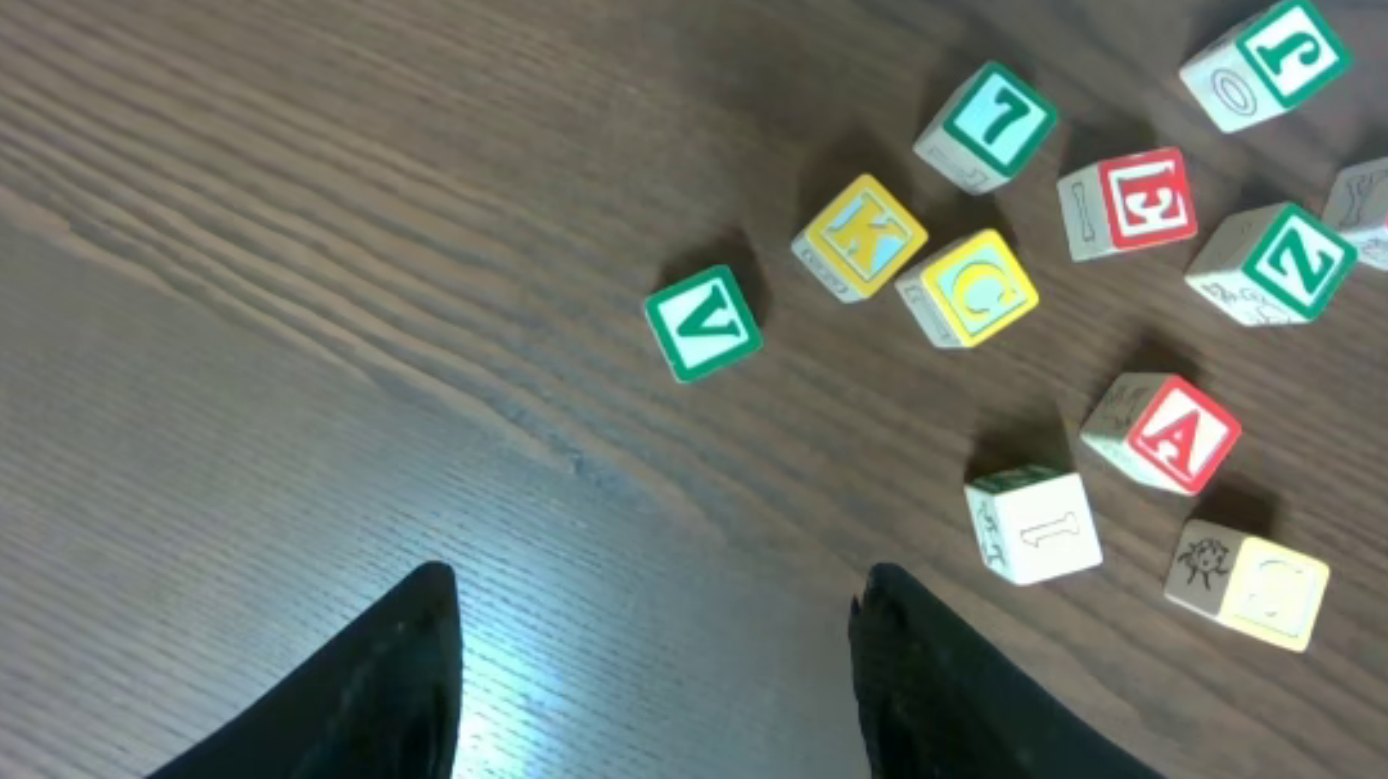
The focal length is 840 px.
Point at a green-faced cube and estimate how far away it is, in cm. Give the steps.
Position in the image: (1271, 268)
Opposite edges: (1236, 317), (1308, 217)
Size in pixels = sqrt((1308 - 1236)**2 + (317 - 217)**2) = 123 px
Real size ~ 3.9 cm
Depth = focal length * real size / size in pixels = 840 * 3.9 / 123 = 26.6 cm
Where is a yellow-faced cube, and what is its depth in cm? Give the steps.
Position in the image: (859, 240)
Opposite edges: (820, 280), (896, 204)
Size in pixels = sqrt((896 - 820)**2 + (280 - 204)**2) = 107 px
Real size ~ 3.5 cm
Depth = focal length * real size / size in pixels = 840 * 3.5 / 107 = 27.5 cm
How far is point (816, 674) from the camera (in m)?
0.294
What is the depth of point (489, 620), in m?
0.294
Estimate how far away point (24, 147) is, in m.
0.301
